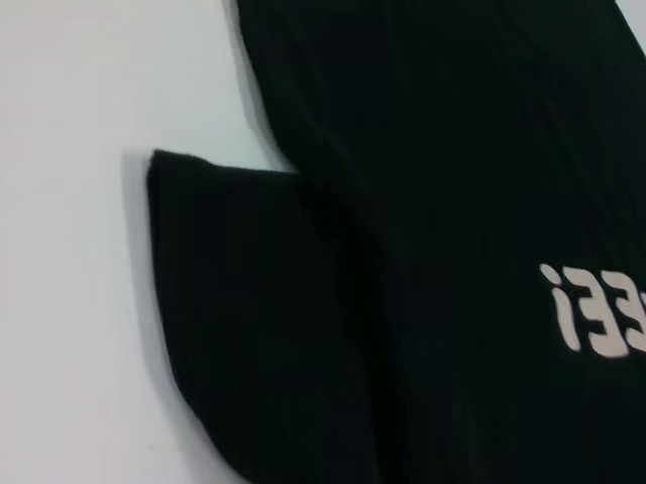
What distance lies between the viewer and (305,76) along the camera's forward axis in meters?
0.31

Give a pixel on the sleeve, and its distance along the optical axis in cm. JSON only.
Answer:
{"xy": [253, 323], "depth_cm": 22.1}

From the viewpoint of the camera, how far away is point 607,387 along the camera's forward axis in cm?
32.3

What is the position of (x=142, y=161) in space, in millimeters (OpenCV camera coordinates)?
(-65, -32, 233)

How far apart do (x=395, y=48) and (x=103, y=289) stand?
9.92 inches

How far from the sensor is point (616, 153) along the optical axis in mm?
489

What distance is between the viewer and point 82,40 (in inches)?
9.75

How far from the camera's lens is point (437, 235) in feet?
1.01

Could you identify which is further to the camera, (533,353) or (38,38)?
(533,353)

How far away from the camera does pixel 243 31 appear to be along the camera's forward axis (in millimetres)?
306

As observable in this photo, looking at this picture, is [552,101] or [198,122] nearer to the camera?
[198,122]

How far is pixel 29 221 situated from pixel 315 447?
0.12 m

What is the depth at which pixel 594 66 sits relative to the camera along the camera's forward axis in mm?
559

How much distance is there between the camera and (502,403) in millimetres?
271

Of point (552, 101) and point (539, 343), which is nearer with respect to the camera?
point (539, 343)

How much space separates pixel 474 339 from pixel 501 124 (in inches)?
7.08

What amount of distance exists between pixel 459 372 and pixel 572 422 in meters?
0.07

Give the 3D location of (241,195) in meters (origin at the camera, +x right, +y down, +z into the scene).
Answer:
(-0.030, -0.020, 0.249)
